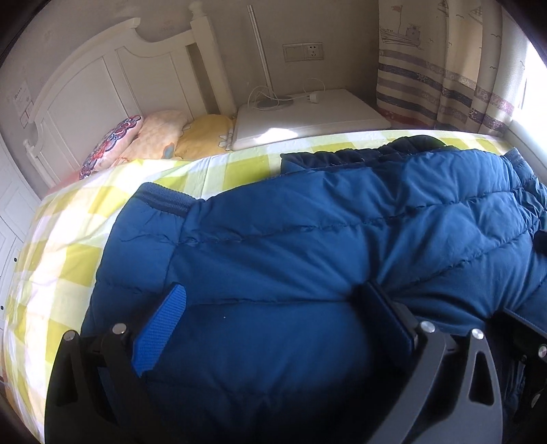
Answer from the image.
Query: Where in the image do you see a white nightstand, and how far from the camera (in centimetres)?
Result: <308, 118>, 61.9 cm
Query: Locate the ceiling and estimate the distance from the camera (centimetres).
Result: No ceiling in this image.
